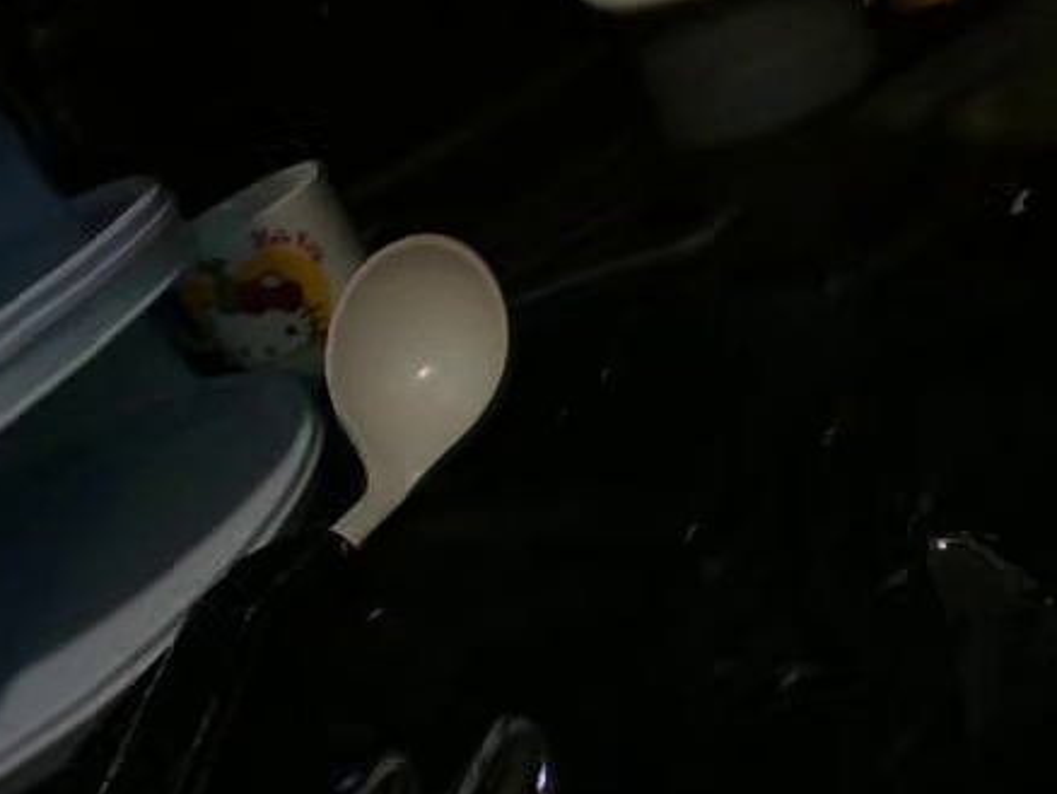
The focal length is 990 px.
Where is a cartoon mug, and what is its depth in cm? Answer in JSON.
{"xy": [273, 276], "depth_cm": 41.4}
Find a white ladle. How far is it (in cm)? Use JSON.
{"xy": [411, 351], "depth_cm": 34.1}
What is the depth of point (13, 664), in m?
0.321
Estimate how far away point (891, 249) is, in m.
0.332
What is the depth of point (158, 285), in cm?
30.9
